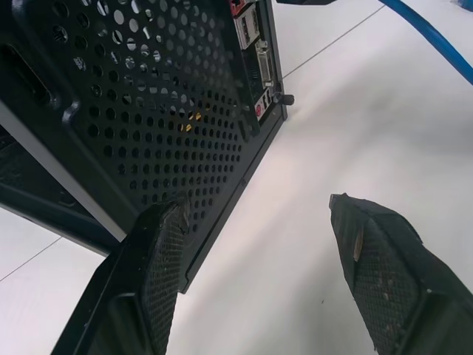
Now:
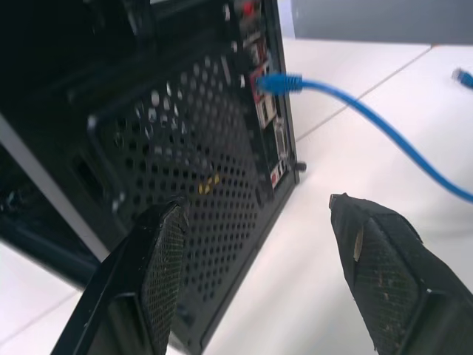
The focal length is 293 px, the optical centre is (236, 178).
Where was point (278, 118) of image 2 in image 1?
[261, 41]
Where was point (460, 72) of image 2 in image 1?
out of view
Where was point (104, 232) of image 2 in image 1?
[58, 145]
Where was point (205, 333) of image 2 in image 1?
[192, 266]
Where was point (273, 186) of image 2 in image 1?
[258, 118]
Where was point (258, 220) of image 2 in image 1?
[242, 154]
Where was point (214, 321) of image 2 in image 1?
[200, 254]
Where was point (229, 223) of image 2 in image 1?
[210, 153]
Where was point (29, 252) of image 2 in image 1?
[8, 203]
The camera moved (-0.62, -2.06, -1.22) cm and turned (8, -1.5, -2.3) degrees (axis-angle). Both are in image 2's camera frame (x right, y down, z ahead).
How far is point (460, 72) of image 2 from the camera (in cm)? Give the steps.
In image 1: out of view, so can't triangulate
Estimated depth ≈ 38.1 cm
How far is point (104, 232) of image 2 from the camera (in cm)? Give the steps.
In image 1: (58, 145)
Lens distortion: small
Corrected for the turn = (58, 145) rotated by (-8, 1.5, 2.3) degrees = (70, 179)
Disparity in y = 179 - 232 = -53 px
Pixels from centre = 179 - 178 = 1 px
Depth = (focal length * move down - pixels from centre * move ahead) / disparity = (293 * (-2.06) - 1 * (-1.22)) / (-53) = (-603.58 - (-1.22)) / (-53) = -602.36 / (-53) = 11.4 cm
